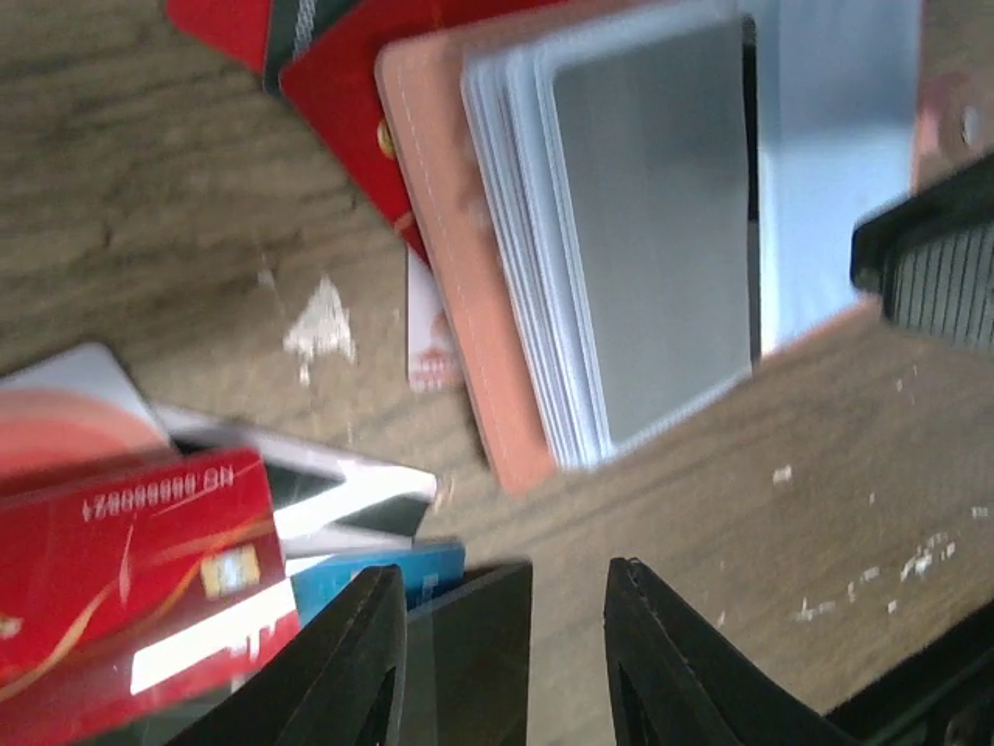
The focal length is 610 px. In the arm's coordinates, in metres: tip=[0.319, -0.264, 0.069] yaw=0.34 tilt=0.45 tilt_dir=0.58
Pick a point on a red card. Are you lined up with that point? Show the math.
Red card: at (132, 544)
Spot straight below the gripper: (401, 450)
Error right in the picture ≈ -0.057 m
Error up in the picture ≈ -0.005 m
Picture right, in the arm's axes = (cos(yaw), sin(yaw)) = (cos(0.34), sin(0.34)) = (0.943, 0.333)
Picture up, in the arm's axes = (-sin(yaw), cos(yaw)) = (-0.333, 0.943)
Move = error right × picture right + error up × picture up = -0.057 × (0.943, 0.333) + (-0.005) × (-0.333, 0.943) = (-0.052, -0.024) m
Target = tip + move = (0.319, -0.264) + (-0.052, -0.024) = (0.267, -0.288) m
Length of the move = √((-0.052)² + (-0.024)²) = 0.057 m
Lined up (within 0.02 m)? 0.057 ≥ 0.02, so no
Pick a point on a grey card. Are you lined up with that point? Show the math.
Grey card: at (660, 233)
Spot straight below the gripper: (401, 450)
Error right in the picture ≈ 0.057 m
Error up in the picture ≈ 0.050 m
Picture right, in the arm's axes = (cos(yaw), sin(yaw)) = (cos(0.34), sin(0.34)) = (0.943, 0.333)
Picture up, in the arm's axes = (-sin(yaw), cos(yaw)) = (-0.333, 0.943)
Move = error right × picture right + error up × picture up = 0.057 × (0.943, 0.333) + 0.050 × (-0.333, 0.943) = (0.037, 0.066) m
Target = tip + move = (0.319, -0.264) + (0.037, 0.066) = (0.356, -0.198) m
Length of the move = √(0.037² + 0.066²) = 0.076 m
Lined up (within 0.02 m)? 0.076 ≥ 0.02, so no
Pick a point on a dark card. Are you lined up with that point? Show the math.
Dark card: at (466, 653)
Spot straight below the gripper: (401, 450)
Error right in the picture ≈ 0.015 m
Error up in the picture ≈ -0.067 m
Picture right, in the arm's axes = (cos(yaw), sin(yaw)) = (cos(0.34), sin(0.34)) = (0.943, 0.333)
Picture up, in the arm's axes = (-sin(yaw), cos(yaw)) = (-0.333, 0.943)
Move = error right × picture right + error up × picture up = 0.015 × (0.943, 0.333) + (-0.067) × (-0.333, 0.943) = (0.036, -0.058) m
Target = tip + move = (0.319, -0.264) + (0.036, -0.058) = (0.355, -0.322) m
Length of the move = √(0.036² + (-0.058)²) = 0.068 m
Lined up (within 0.02 m)? 0.068 ≥ 0.02, so no
